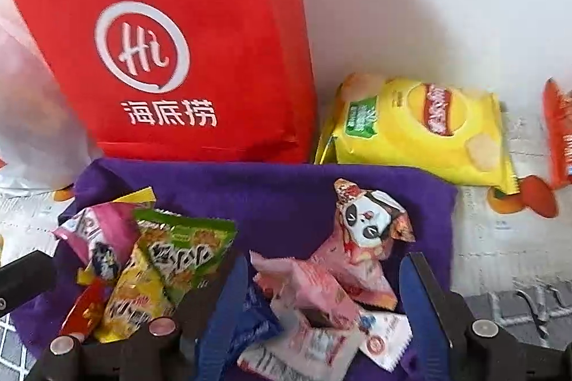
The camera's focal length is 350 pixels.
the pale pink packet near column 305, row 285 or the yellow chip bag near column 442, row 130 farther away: the yellow chip bag
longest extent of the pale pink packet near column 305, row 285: 0.085 m
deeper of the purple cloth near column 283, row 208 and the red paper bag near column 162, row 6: the purple cloth
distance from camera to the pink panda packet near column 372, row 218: 0.231 m
